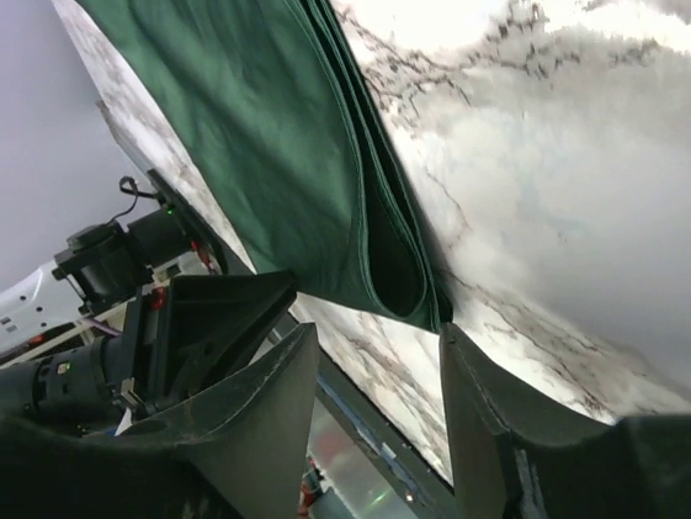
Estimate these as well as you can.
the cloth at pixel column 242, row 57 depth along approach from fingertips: 14 cm
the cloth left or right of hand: left
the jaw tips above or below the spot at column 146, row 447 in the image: above
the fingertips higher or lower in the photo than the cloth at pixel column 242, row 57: lower
